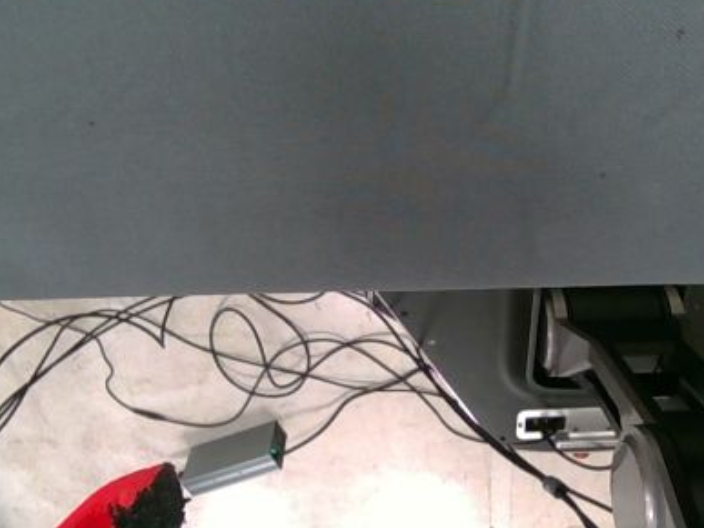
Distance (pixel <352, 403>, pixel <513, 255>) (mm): 1119
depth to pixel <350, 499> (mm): 1452
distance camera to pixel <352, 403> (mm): 1322
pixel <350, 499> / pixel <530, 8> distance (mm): 1376
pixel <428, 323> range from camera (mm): 904
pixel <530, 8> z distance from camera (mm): 197
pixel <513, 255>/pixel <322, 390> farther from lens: pixel <322, 390>
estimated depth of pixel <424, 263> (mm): 239
